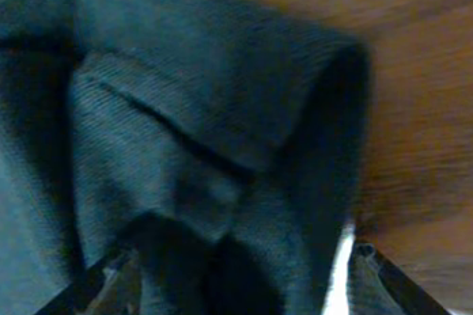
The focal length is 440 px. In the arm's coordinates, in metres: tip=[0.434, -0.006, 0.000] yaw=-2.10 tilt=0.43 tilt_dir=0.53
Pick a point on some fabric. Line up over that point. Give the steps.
Fabric: pixel (131, 113)
Where the gripper would land: (254, 260)
Gap right in the picture ~ -0.031 m
Gap up in the picture ~ 0.033 m
Picture right, in the arm's axes = (cos(yaw), sin(yaw)) = (cos(-2.10), sin(-2.10)) = (-0.505, -0.863)
Picture up, in the arm's axes = (-sin(yaw), cos(yaw)) = (0.863, -0.505)
Move = gap right * picture right + gap up * picture up = -0.031 * (-0.505, -0.863) + 0.033 * (0.863, -0.505) = (0.044, 0.010) m
Goal = tip + move = (0.434, -0.006) + (0.044, 0.010) = (0.478, 0.004) m
Distance to move = sqrt(0.044**2 + 0.010**2) = 0.045 m
Lined up already (within 0.02 m)? 0.045 >= 0.02, so no
